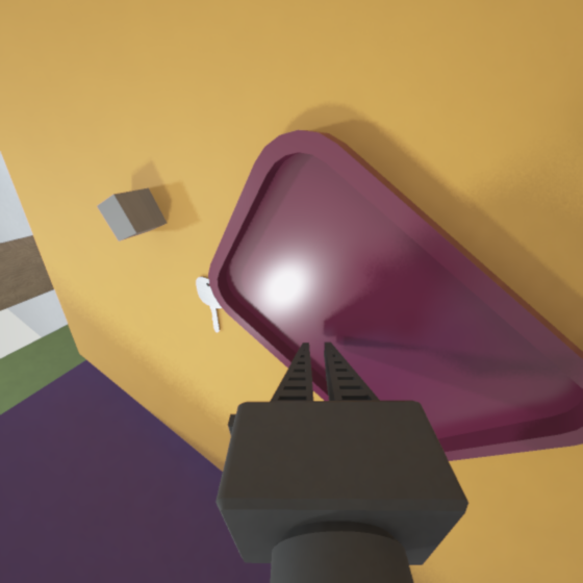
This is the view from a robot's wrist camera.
Input: Please report the distance between the lens and the key at (208, 299). Answer in centimetres. Roughly is fine. Number only.
Output: 20
Input: What is the depth value of the block at (131, 213)? Answer in centimetres. Roughly is fine. Number only.
Output: 16
Input: depth from camera for the tray at (391, 302)
Answer in centimetres. Roughly is fine. Number only.
Output: 13
Input: what is distance of the spot at (270, 69) to the camera
Answer in centimetres. Roughly is fine. Number only.
Output: 10
Input: Does the gap between the lens and the spot at (184, 423) exceed 30 centimetres?
Output: yep
Input: Need the closer of the spot at (254, 33) and the spot at (56, 516) to the camera.
Output: spot at (254, 33)
Input: Is the spot at (548, 205) farther from the camera than the spot at (320, 292), or is it the other way around?
Output: spot at (320, 292)
